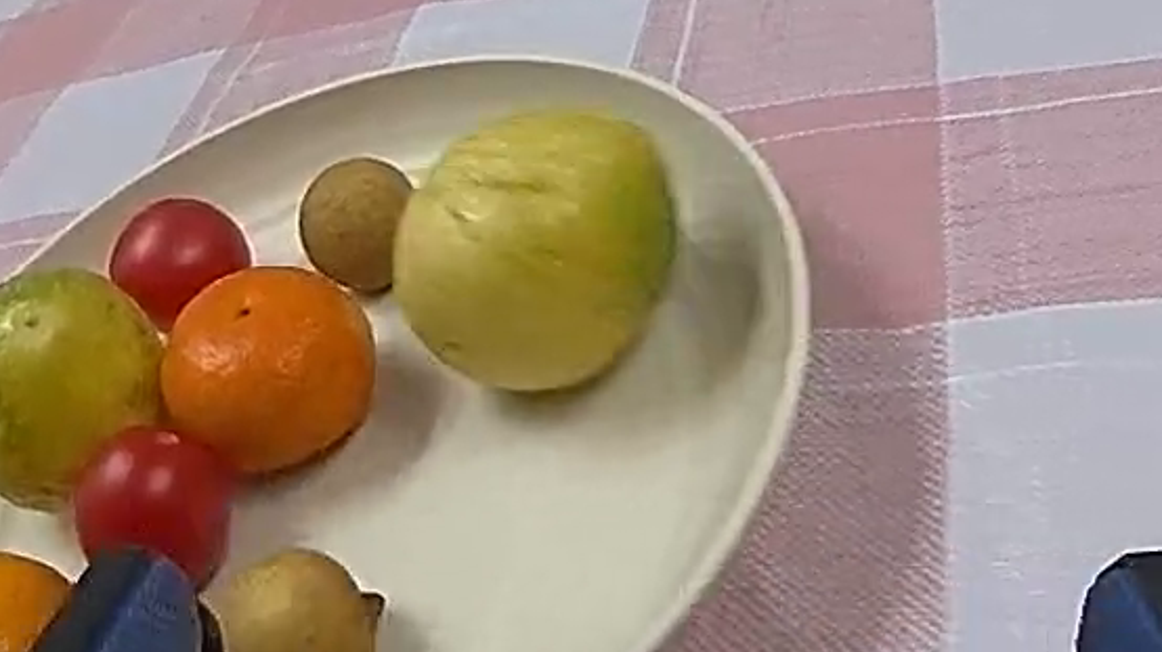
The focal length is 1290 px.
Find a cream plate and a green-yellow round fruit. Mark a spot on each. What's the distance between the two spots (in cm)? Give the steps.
Cream plate: pixel (538, 544), depth: about 21.1 cm
Green-yellow round fruit: pixel (538, 231), depth: about 21.4 cm
Difference across the image: about 5.2 cm
Depth difference = 21.4 - 21.1 = 0.3 cm
Total distance = sqrt(difference across the image^2 + depth difference^2) = sqrt(5.2^2 + 0.3^2) = 5.2 cm
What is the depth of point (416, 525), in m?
0.223
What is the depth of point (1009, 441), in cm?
20.3
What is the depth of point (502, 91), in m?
0.285
